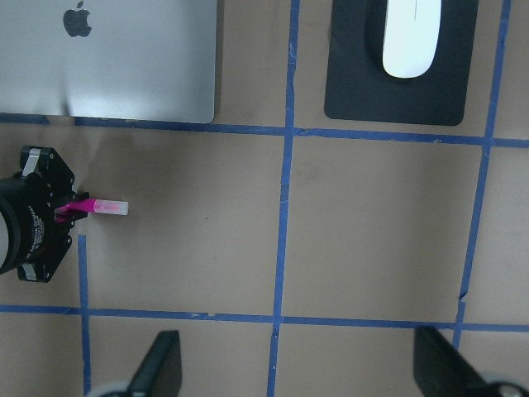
Q: how far to the mouse from the fingertips
(in m)
A: 0.38
